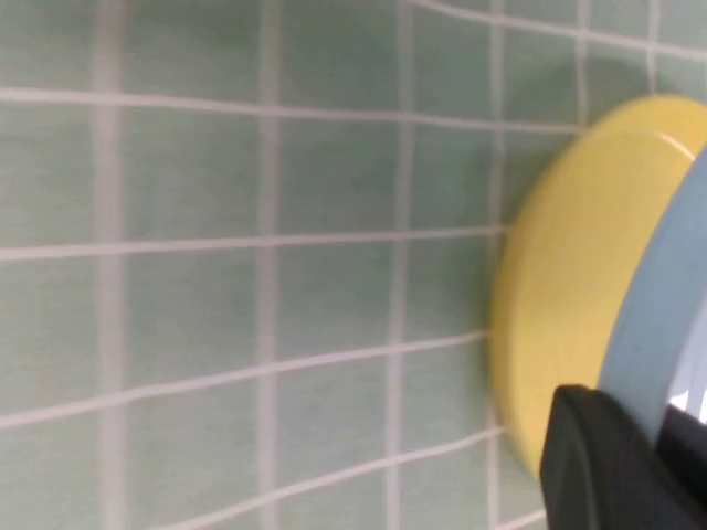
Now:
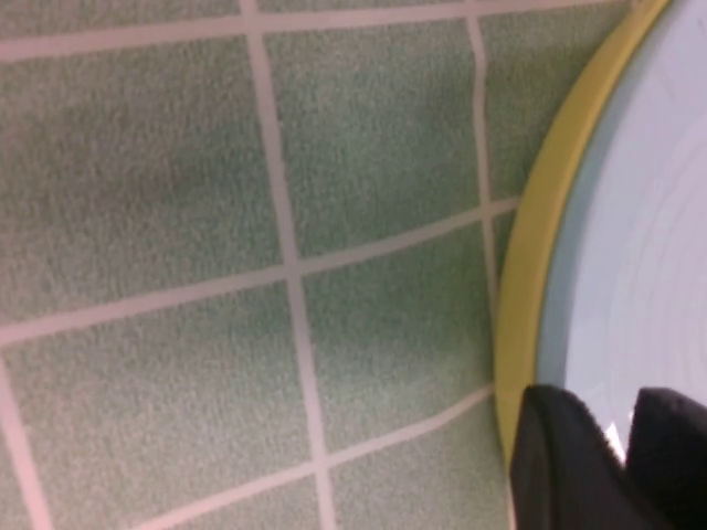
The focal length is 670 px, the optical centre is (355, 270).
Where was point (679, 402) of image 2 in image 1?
on the gripper
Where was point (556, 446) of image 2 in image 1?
on the gripper
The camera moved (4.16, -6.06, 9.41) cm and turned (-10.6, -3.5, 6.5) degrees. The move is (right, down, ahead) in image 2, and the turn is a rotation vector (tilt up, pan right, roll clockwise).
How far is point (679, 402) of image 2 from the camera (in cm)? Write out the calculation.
In image 1: it moves with the camera, so can't triangulate
Estimated depth ≈ 10.8 cm
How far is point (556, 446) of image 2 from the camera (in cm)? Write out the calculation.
In image 1: it moves with the camera, so can't triangulate
Estimated depth ≈ 10.0 cm
